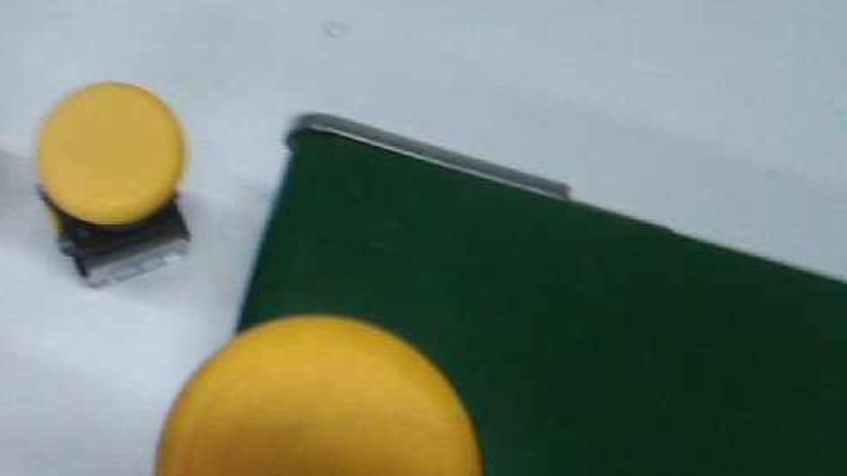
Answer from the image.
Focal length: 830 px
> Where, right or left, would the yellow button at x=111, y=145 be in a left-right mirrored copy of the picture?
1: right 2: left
1
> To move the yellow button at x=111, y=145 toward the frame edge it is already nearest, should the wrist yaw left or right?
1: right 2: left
1
